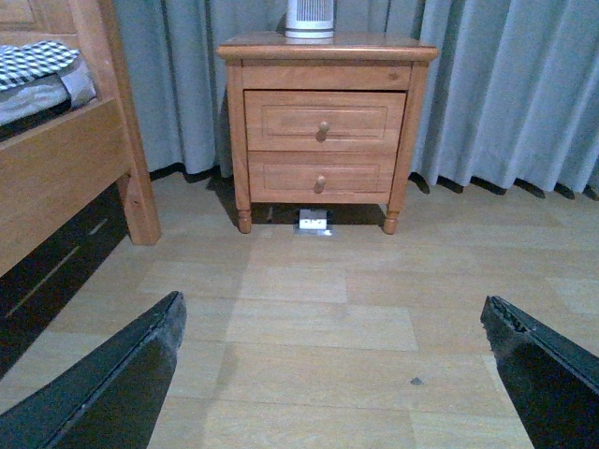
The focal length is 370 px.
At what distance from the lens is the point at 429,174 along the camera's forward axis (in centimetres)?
123.3

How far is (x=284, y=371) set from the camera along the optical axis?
2.238 ft

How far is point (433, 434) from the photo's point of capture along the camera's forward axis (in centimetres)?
58.4

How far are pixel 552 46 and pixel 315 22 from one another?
64.3 centimetres

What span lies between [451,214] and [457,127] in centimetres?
26.9

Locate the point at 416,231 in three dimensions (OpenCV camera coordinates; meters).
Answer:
(0.344, 0.005, 1.090)

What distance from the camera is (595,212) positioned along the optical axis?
1.208 meters

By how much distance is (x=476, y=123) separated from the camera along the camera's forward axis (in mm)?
1103

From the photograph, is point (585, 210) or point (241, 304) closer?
point (241, 304)

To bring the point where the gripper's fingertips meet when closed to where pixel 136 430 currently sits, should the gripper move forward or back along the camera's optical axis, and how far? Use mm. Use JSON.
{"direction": "back", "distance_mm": 23}

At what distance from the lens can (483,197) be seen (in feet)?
4.170

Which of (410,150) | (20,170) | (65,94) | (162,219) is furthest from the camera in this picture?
(162,219)

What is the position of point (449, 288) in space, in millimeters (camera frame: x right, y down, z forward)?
(357, 139, 883)

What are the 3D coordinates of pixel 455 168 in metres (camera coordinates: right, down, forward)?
(0.516, -0.202, 1.229)

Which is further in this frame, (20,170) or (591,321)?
(591,321)

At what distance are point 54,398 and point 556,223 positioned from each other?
1365 millimetres

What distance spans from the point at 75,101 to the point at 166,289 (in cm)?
43.8

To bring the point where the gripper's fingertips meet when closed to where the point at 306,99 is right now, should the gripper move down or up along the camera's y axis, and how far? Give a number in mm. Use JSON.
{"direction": "up", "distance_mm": 317}

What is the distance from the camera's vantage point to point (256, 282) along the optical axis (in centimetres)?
90.1

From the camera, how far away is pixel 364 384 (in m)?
0.658

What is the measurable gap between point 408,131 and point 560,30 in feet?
1.676

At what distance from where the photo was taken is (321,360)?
2.308 feet

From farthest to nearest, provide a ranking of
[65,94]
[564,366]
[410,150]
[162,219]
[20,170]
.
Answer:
[162,219]
[410,150]
[65,94]
[20,170]
[564,366]

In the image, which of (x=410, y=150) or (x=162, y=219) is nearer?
(x=410, y=150)

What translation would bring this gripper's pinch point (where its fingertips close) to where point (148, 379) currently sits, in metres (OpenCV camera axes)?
(-0.042, 0.011, -0.020)

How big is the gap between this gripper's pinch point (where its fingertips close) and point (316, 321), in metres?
0.712

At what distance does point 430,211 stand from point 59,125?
1.003 m
